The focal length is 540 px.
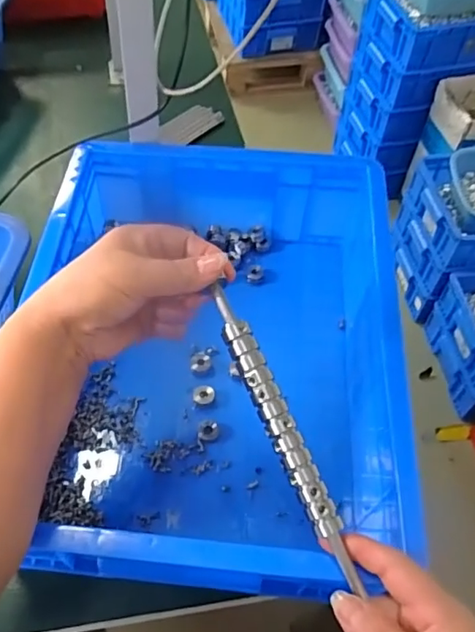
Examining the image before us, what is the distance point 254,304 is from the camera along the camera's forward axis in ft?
1.889

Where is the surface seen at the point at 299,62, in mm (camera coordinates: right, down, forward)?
(216, -909, 2145)

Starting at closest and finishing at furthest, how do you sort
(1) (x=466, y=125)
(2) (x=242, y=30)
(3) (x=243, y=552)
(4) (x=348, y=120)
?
(3) (x=243, y=552) → (1) (x=466, y=125) → (4) (x=348, y=120) → (2) (x=242, y=30)

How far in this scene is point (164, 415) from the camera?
49.2cm

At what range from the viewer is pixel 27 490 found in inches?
12.04

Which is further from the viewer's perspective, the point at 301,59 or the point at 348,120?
the point at 301,59

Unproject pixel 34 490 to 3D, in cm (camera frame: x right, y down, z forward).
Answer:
(-12.4, 10.6, 31.0)

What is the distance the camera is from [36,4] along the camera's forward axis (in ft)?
2.926

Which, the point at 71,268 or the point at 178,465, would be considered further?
the point at 178,465

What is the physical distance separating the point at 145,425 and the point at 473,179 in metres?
1.319

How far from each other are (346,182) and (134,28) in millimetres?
244

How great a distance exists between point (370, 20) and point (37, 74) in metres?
1.236

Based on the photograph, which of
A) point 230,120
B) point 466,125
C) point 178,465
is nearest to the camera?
point 178,465

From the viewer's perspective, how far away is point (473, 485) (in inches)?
50.00

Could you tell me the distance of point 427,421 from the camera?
1388 mm

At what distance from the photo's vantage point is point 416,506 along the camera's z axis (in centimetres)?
34.9

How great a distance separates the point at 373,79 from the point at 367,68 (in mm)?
55

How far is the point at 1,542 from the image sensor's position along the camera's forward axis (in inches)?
11.33

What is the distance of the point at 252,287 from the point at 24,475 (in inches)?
13.39

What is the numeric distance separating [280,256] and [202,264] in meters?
0.292

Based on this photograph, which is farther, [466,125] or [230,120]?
[466,125]

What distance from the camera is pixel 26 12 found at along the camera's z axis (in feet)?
2.932

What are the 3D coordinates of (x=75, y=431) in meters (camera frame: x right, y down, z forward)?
(-0.146, 0.105, 0.468)
